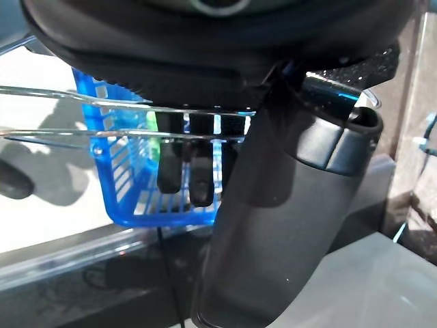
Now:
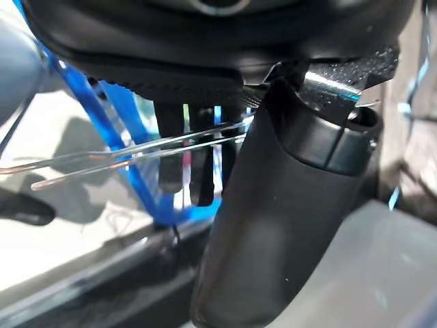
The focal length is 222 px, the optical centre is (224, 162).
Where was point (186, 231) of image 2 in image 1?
[169, 231]
